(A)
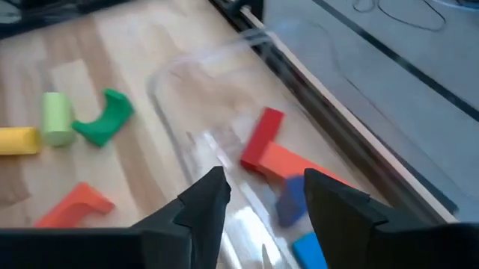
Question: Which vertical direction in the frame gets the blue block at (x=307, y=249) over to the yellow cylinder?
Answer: up

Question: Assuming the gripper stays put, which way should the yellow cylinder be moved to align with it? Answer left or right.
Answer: right

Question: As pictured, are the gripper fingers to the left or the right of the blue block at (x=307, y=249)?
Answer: left

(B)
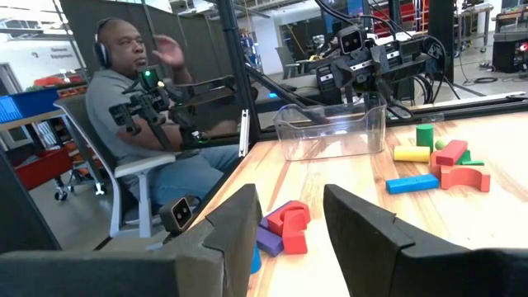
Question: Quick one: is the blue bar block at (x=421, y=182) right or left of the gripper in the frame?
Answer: right

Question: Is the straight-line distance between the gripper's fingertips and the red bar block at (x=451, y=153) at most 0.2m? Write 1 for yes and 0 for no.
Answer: 0

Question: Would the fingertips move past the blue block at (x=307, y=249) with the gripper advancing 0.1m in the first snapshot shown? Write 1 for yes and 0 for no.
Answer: 1

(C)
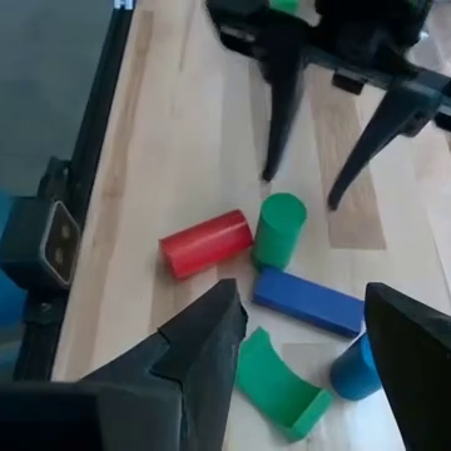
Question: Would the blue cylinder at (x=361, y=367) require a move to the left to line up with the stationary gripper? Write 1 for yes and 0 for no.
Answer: 1

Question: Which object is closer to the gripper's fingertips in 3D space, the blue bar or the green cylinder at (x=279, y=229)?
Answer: green cylinder

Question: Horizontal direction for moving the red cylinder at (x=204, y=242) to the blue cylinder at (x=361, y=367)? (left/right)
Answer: right

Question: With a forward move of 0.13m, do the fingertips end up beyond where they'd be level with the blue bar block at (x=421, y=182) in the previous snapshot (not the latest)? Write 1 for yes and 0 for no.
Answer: 0

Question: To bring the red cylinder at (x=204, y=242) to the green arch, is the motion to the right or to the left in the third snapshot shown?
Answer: right

